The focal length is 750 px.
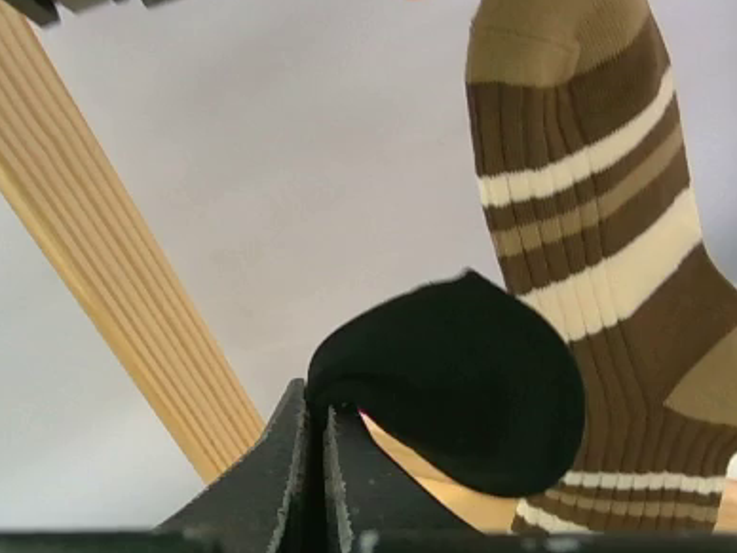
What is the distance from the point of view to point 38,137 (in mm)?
308

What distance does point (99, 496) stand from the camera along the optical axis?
571 mm

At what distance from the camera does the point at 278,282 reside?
0.53m

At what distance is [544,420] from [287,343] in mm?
406

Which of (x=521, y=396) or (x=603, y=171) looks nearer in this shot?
(x=521, y=396)

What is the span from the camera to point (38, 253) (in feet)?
1.52

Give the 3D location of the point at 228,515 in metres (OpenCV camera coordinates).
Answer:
(-0.016, 0.027, 0.082)

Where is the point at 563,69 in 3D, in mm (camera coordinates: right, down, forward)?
(51, -54, 199)

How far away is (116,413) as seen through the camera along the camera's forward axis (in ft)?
1.77

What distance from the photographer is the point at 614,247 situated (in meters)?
0.22

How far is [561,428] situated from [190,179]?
0.36 meters

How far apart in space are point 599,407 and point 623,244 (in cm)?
5.1

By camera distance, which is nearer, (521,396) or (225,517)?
(225,517)

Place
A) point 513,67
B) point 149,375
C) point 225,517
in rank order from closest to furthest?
point 225,517 < point 513,67 < point 149,375

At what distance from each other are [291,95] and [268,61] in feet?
0.09

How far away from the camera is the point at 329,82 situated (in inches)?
18.69

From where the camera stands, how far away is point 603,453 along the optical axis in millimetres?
236

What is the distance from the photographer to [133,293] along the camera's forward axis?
0.35m

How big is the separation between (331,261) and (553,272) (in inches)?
12.99

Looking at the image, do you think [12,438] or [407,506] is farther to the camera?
[12,438]

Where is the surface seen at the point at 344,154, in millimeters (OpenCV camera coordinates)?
(-16, -81, 502)

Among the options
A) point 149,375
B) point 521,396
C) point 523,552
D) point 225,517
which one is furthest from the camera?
point 149,375

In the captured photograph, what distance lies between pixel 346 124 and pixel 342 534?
1.429 feet
